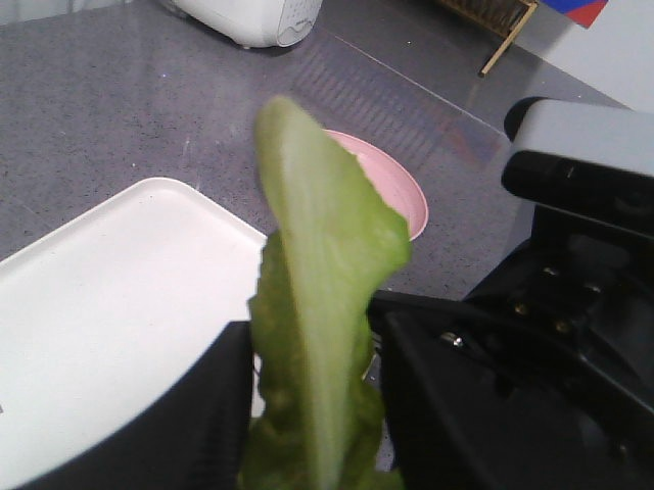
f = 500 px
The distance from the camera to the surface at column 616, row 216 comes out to 6.0 inches.
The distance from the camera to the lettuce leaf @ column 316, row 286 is 4.0 inches.
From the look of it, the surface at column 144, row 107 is 23.2 inches from the camera.
